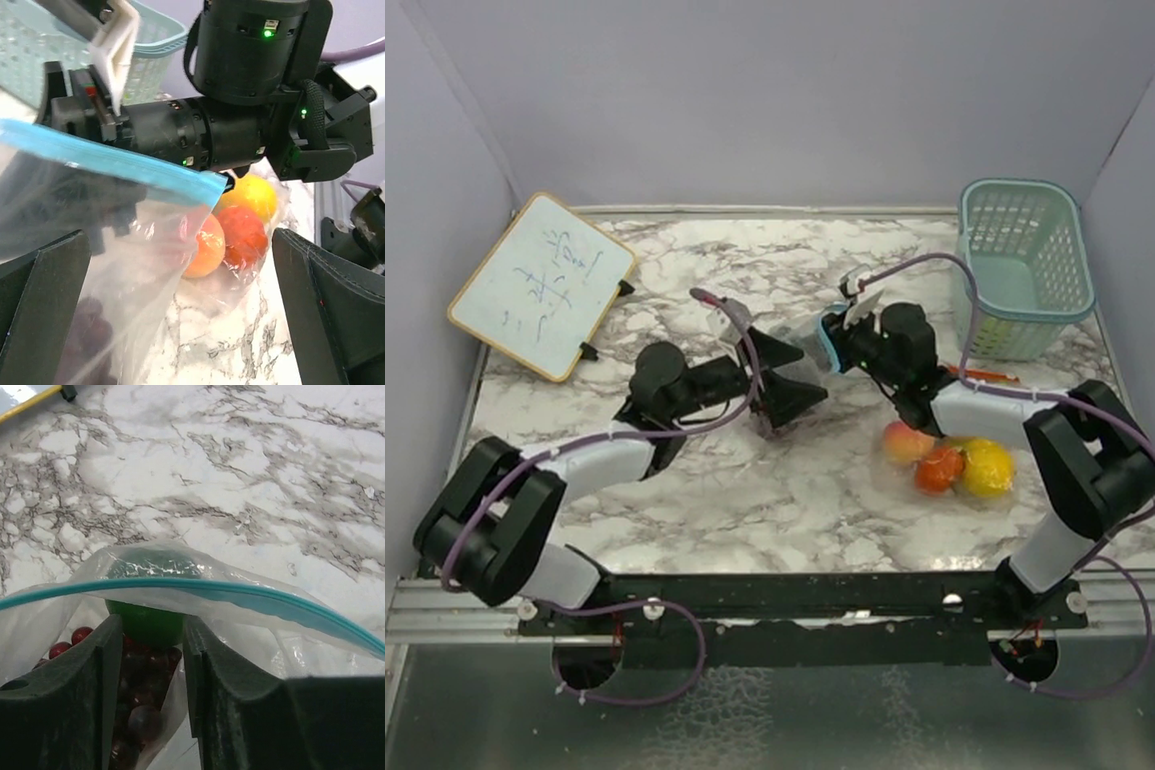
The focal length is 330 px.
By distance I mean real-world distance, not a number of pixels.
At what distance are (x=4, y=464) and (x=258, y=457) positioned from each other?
0.300 metres

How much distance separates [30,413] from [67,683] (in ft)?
1.519

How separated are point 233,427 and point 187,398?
78mm

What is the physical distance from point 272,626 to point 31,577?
226 millimetres

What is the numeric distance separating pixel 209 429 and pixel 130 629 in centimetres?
25.0

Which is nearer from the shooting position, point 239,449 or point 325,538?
point 325,538

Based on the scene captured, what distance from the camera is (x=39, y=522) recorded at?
1.106 feet

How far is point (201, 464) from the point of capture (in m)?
0.342

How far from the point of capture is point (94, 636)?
4.39 inches

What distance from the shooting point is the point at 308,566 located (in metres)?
0.279

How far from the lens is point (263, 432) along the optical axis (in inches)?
13.78

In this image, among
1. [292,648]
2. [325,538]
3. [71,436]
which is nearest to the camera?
[292,648]

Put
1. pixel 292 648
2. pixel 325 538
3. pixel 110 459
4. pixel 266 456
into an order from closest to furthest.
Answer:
pixel 292 648, pixel 325 538, pixel 266 456, pixel 110 459

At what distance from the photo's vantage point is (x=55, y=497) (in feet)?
1.145

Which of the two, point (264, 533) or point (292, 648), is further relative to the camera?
point (264, 533)

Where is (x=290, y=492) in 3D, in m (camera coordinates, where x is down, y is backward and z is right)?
(-0.079, -0.314, 0.091)

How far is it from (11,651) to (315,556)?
0.270 metres

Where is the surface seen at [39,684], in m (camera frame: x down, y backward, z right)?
(0.024, -0.071, -0.035)

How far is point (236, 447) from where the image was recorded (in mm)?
346

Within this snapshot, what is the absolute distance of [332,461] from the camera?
12.71 inches

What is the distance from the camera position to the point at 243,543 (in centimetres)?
29.6

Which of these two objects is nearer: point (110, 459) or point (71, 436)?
point (110, 459)

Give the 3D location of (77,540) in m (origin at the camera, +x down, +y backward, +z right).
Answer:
(-0.037, -0.320, -0.114)
